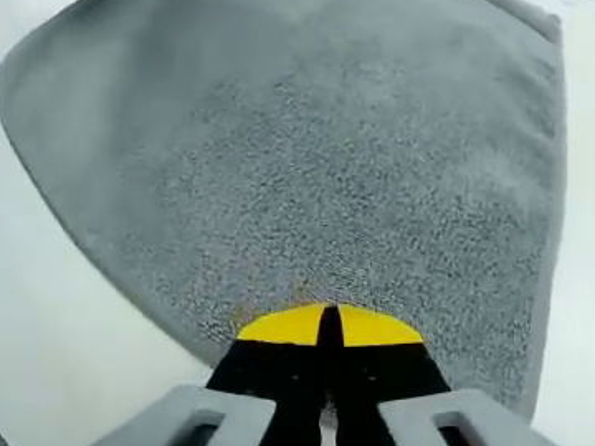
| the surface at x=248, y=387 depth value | 7.3 cm |
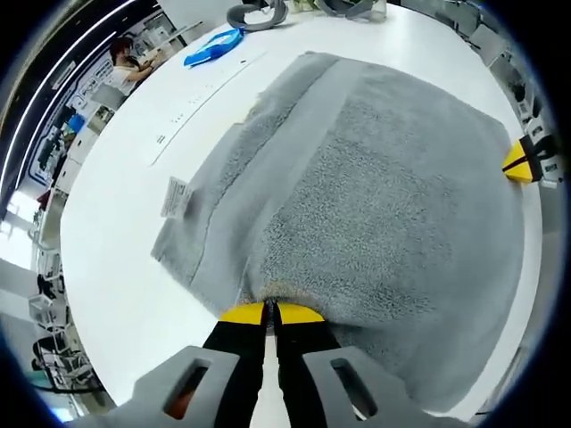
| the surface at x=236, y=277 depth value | 12.4 cm |
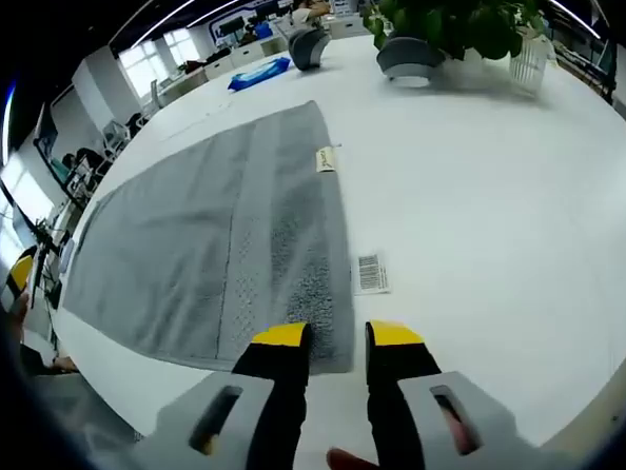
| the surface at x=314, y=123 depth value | 26.3 cm |
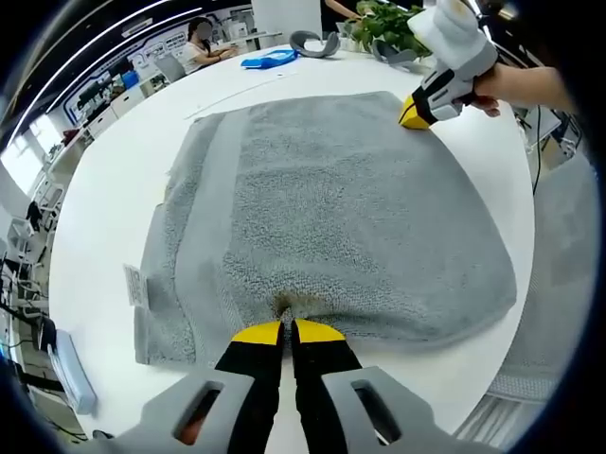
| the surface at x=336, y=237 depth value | 13.6 cm |
